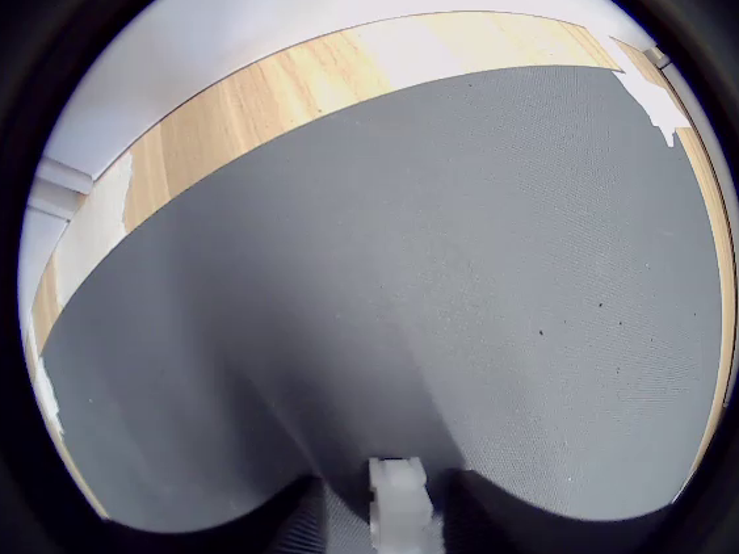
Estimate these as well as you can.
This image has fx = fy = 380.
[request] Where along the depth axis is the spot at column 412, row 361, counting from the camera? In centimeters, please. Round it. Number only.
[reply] 8
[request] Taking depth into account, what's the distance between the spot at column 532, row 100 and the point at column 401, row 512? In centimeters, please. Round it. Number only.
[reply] 11
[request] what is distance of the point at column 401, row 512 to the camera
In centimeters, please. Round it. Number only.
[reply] 6
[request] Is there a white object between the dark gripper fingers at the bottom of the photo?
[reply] Yes, a white object is visible between the gripper fingers.
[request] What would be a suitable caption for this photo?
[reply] Wrist-camera view of a gripper with a white object
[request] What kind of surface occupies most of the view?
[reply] A flat grey mat-like surface
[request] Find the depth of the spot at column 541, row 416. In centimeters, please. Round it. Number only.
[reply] 8
